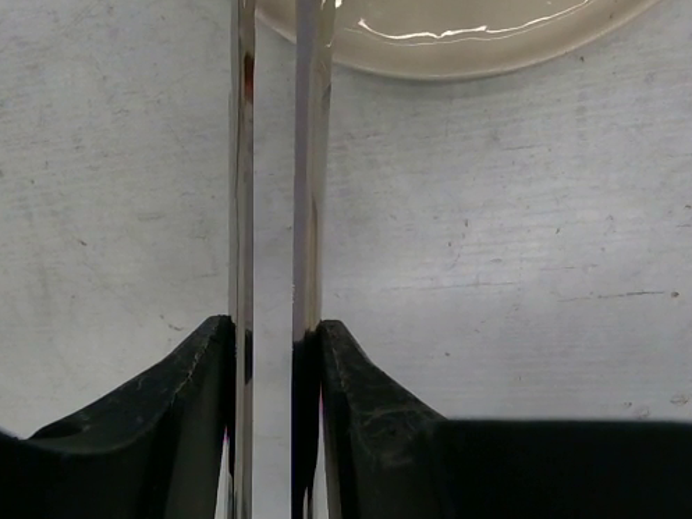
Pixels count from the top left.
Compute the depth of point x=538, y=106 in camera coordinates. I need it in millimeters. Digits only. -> 206
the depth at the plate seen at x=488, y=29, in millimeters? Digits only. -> 193
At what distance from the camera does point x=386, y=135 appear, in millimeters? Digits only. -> 214
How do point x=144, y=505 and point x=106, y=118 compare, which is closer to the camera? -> point x=144, y=505
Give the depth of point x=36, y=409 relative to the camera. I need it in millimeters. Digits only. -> 273
